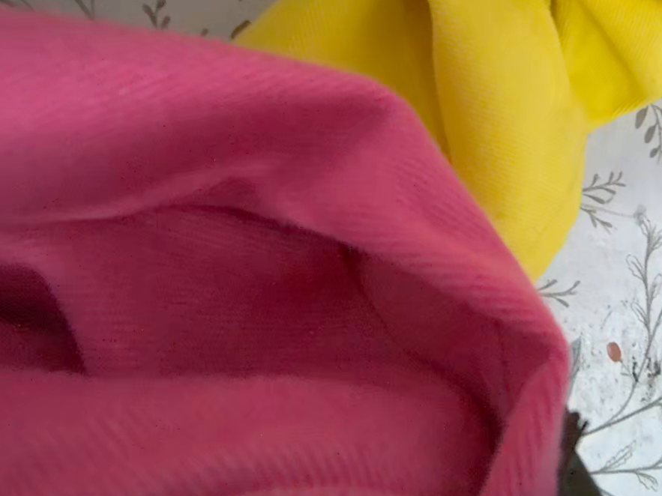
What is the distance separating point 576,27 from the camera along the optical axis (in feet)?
0.490

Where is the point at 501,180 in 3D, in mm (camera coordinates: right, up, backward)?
(49, 18, -135)

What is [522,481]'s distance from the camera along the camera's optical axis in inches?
2.75

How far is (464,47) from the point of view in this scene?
0.429ft

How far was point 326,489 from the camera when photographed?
3.09 inches

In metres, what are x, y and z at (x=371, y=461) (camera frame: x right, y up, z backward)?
(0.007, -0.030, -0.083)

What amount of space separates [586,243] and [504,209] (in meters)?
0.072

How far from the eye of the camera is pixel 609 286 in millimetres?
185

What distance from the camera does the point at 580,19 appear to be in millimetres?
148

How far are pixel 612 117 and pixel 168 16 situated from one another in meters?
0.160

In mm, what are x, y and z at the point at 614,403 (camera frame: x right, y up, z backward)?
(115, -60, -190)

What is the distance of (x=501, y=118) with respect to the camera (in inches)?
5.25

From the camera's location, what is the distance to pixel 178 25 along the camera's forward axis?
0.596 ft

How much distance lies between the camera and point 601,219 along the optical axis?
18.3 centimetres

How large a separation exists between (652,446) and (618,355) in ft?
0.130
